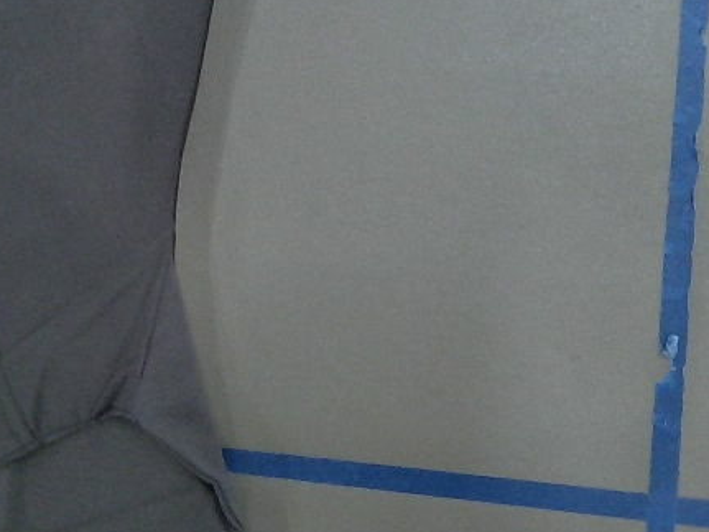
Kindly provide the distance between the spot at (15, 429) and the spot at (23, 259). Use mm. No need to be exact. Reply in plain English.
Approximately 69 mm.
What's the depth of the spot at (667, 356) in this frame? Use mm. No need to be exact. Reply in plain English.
That's 280 mm.
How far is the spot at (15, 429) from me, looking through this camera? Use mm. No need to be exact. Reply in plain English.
I'd say 313 mm.
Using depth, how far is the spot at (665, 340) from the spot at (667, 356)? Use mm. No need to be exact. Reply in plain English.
I get 6 mm.
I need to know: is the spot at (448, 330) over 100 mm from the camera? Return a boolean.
true
